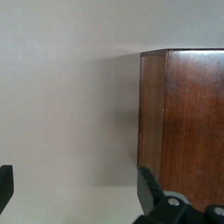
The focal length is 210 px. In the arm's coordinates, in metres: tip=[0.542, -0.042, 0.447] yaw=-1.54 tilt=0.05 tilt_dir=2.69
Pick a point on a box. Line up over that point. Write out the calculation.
Box: at (207, 128)
Spot straight below the gripper: (89, 97)
Error right in the picture ≈ 0.231 m
Error up in the picture ≈ -0.035 m
Picture right, in the arm's axes = (cos(yaw), sin(yaw)) = (cos(-1.54), sin(-1.54)) = (0.031, -1.000)
Picture up, in the arm's axes = (-sin(yaw), cos(yaw)) = (1.000, 0.031)
Move = error right · picture right + error up · picture up = 0.231 · (0.031, -1.000) + (-0.035) · (1.000, 0.031) = (-0.028, -0.232) m
Target = tip + move = (0.542, -0.042) + (-0.028, -0.232) = (0.514, -0.274) m
Length of the move = √((-0.028)² + (-0.232)²) = 0.234 m
Lined up to begin with (within 0.02 m)? 0.234 ≥ 0.02, so no
